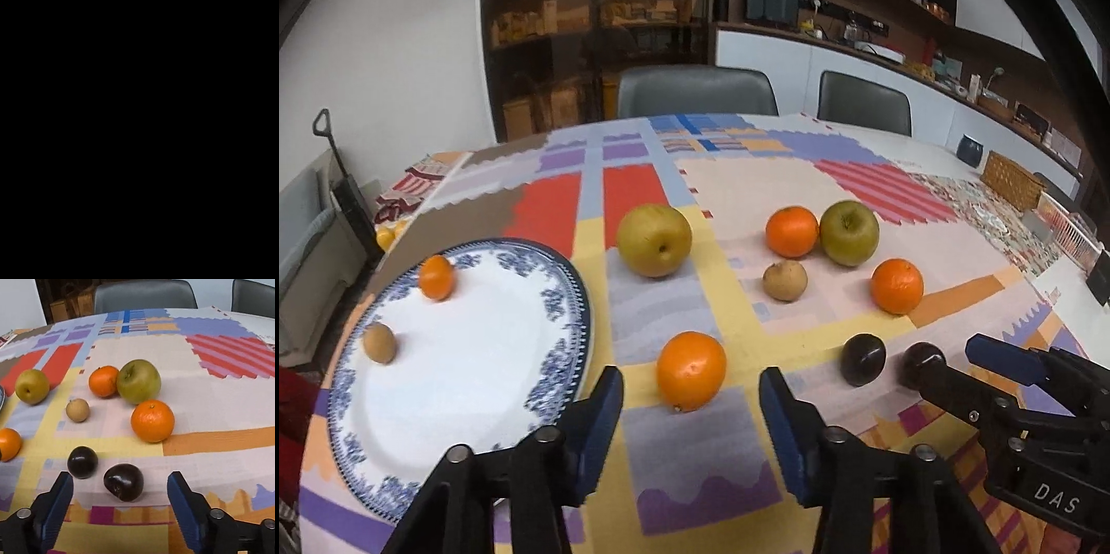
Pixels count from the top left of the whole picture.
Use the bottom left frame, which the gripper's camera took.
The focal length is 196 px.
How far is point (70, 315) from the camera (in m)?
1.23
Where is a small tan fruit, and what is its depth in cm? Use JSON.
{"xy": [77, 410], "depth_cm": 20.5}
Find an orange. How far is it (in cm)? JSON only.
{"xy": [104, 381], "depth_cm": 22.2}
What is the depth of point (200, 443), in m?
0.18
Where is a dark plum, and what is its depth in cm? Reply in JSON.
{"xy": [124, 482], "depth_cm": 13.5}
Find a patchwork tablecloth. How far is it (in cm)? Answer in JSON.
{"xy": [228, 400], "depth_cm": 21.3}
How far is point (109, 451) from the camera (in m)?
0.18
